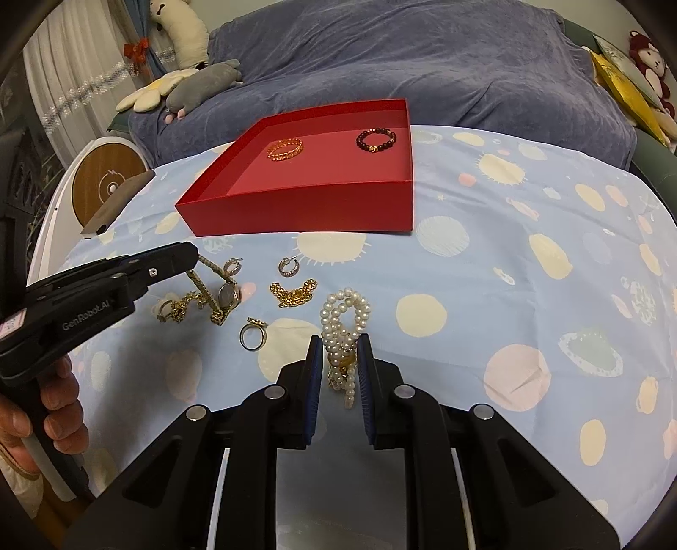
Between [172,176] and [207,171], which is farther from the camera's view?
[172,176]

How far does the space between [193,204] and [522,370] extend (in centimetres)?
30.9

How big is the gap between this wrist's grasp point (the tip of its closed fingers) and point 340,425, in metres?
0.050

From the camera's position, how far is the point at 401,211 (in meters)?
0.192

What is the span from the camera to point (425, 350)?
15.1 cm

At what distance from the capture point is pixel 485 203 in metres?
0.217

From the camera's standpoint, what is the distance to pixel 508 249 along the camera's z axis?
182 mm

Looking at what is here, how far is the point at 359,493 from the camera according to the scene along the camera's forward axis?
104mm

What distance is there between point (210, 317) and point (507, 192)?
312 mm

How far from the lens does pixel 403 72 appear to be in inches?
25.01

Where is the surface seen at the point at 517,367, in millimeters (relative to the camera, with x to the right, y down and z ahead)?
(112, 58, 128)

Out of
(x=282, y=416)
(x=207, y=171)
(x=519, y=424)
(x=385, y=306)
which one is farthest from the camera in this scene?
(x=207, y=171)

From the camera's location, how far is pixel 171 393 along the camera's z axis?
15.6 cm

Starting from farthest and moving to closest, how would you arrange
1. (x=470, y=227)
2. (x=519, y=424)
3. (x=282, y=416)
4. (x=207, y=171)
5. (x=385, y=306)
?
(x=207, y=171) → (x=470, y=227) → (x=385, y=306) → (x=519, y=424) → (x=282, y=416)

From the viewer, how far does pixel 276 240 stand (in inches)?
9.24

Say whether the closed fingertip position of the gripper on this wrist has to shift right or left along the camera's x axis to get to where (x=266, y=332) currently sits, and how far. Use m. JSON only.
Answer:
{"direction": "left", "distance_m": 0.053}

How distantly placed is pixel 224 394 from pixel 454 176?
29.7cm

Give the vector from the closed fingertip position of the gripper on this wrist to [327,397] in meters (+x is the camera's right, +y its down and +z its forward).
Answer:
(-0.008, 0.037, 0.014)

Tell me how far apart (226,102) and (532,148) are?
3.391 ft

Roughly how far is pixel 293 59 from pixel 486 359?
53.78 inches

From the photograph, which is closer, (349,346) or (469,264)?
(349,346)

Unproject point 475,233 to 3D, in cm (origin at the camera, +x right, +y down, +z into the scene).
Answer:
(11.7, -3.6, 20.0)

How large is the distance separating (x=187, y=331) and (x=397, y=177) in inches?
9.99

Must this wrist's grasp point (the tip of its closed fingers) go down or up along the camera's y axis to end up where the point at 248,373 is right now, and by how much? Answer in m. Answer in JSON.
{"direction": "down", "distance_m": 0.031}

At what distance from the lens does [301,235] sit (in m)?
0.232

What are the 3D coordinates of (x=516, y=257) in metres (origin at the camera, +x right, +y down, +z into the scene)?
(0.144, -0.014, 0.176)

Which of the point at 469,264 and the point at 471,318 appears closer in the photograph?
the point at 471,318
